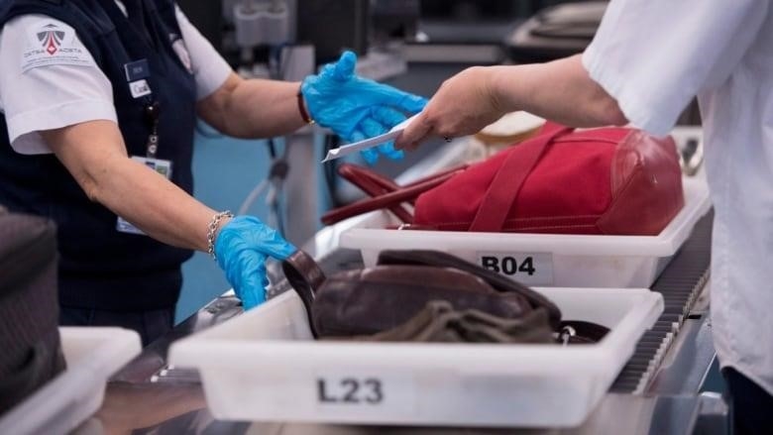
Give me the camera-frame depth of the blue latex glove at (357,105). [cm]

325.3 cm, roughly.

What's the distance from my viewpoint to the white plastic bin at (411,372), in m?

2.043 m.

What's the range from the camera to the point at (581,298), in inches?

I'd say 95.1 in.

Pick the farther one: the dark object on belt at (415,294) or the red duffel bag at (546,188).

the red duffel bag

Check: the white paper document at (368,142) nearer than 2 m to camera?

No.

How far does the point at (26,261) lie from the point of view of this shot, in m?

Somewhere near 2.044 m.

